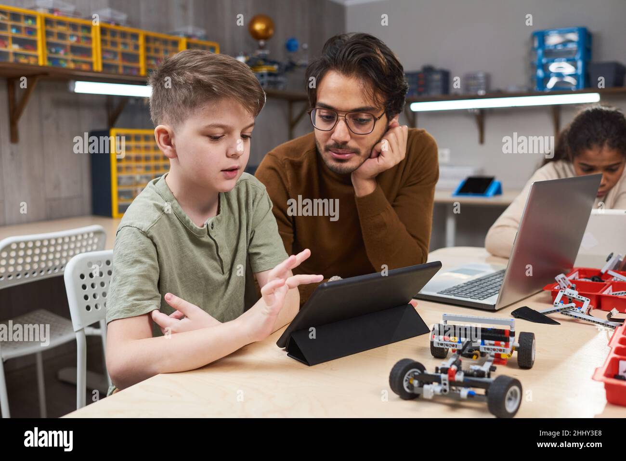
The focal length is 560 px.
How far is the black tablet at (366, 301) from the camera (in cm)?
82.2
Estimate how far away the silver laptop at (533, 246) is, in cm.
115.6
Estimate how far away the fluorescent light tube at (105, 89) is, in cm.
248.4
